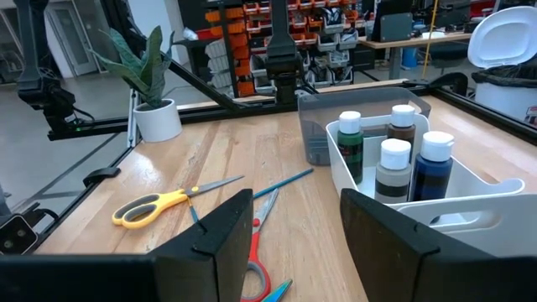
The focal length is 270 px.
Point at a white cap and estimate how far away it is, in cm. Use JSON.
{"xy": [396, 147], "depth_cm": 26.4}
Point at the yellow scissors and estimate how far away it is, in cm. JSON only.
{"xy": [146, 208], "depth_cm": 38.6}
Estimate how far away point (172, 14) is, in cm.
408.0
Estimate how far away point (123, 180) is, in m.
0.476
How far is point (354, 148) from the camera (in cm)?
35.4
